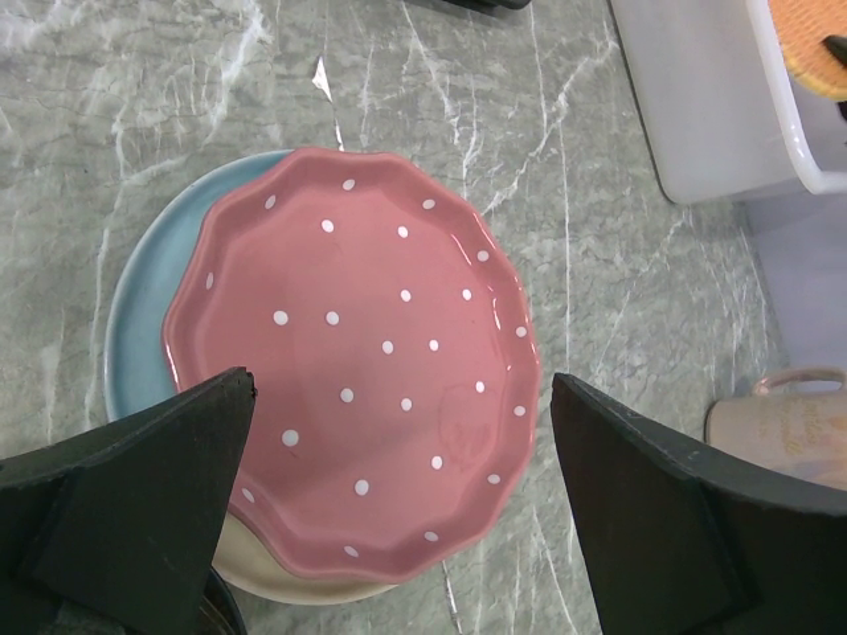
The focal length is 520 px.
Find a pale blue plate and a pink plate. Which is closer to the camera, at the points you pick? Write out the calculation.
Pale blue plate: pixel (136, 377), depth: about 19.8 cm
Pink plate: pixel (346, 278), depth: about 24.4 cm
Comparison: 19.8 < 24.4
Closer: pale blue plate
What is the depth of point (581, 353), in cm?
38.0
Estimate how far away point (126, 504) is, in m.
0.086
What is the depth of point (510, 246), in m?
0.353
